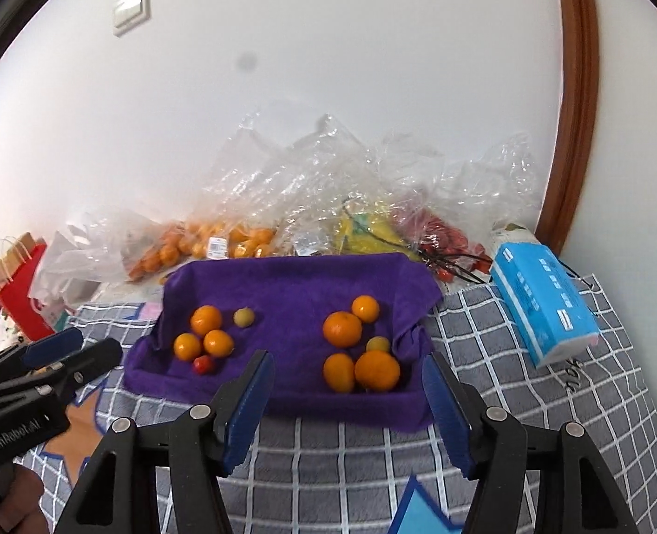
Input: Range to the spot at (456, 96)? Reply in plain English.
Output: About 38.0 cm from the camera.
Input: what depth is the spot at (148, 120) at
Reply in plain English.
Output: Somewhere near 41.2 cm.
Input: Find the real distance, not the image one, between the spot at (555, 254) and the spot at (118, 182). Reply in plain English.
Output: About 96.8 cm apart.
